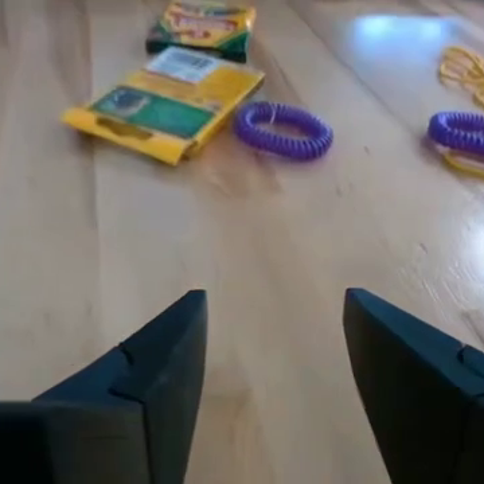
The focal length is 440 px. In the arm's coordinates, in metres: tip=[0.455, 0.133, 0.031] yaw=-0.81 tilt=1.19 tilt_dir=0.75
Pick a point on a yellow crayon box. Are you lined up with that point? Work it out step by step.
Yellow crayon box: pixel (163, 112)
Spot straight below the gripper: (271, 397)
Error right in the image ≈ -0.053 m
Error up in the image ≈ 0.153 m
Image right, in the arm's axes = (cos(yaw), sin(yaw)) = (cos(-0.81), sin(-0.81)) = (0.689, -0.724)
Image up, in the arm's axes = (-sin(yaw), cos(yaw)) = (0.724, 0.689)
Move = error right × image right + error up × image up = -0.053 × (0.689, -0.724) + 0.153 × (0.724, 0.689) = (0.074, 0.144) m
Goal = tip + move = (0.455, 0.133) + (0.074, 0.144) = (0.529, 0.277) m
Length of the move = √(0.074² + 0.144²) = 0.162 m
Lined up (within 0.02 m)? 0.162 ≥ 0.02, so no
